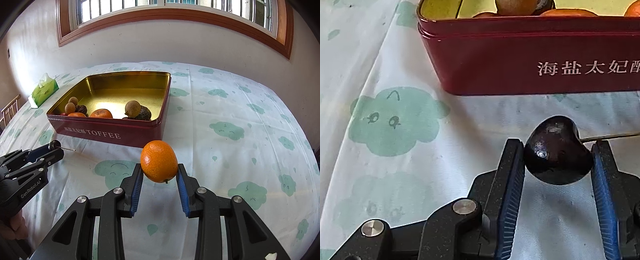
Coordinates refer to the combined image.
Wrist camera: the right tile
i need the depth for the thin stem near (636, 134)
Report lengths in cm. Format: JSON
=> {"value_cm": 13.7}
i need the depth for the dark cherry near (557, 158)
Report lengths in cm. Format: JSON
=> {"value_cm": 11.0}
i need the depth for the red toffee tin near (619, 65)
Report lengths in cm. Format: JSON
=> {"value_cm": 13.5}
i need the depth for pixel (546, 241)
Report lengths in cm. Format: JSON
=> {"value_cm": 12.3}
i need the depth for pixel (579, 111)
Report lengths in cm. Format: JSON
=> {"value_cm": 15.2}
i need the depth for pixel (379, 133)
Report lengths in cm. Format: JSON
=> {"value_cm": 16.9}
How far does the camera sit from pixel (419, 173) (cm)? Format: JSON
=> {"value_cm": 15.2}
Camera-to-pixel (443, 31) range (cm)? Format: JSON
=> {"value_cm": 13.5}
